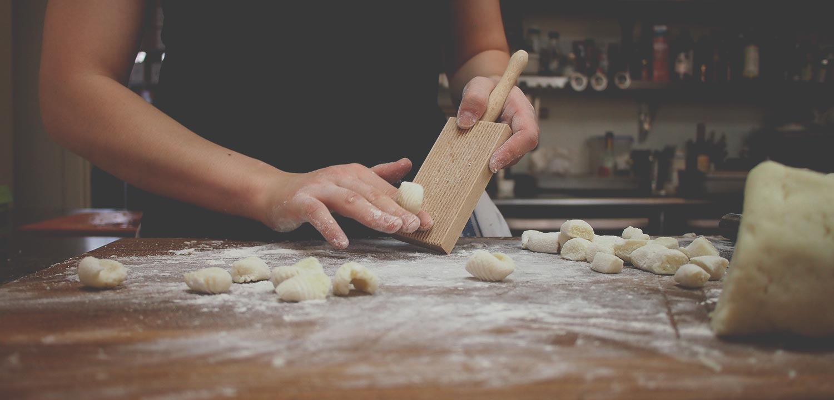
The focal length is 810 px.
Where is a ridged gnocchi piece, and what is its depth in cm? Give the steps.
Position in the image: (304, 288)
Edge pixels: (275, 293), (330, 283)
Apparent size = √((330 − 275)² + (293 − 283)²) = 56 px
Physical size ≈ 4.0 cm
Depth = focal length × physical size ÷ apparent size = 810 × 4.0 ÷ 56 = 57.9 cm
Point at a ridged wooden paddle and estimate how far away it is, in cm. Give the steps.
Position in the image: (462, 166)
Edge pixels: (423, 246), (520, 50)
Apparent size = √((520 − 423)² + (246 − 50)²) = 219 px
Physical size ≈ 20.6 cm
Depth = focal length × physical size ÷ apparent size = 810 × 20.6 ÷ 219 = 76.2 cm
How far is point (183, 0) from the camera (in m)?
0.85
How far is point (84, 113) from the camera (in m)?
0.75
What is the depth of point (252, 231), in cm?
87.3
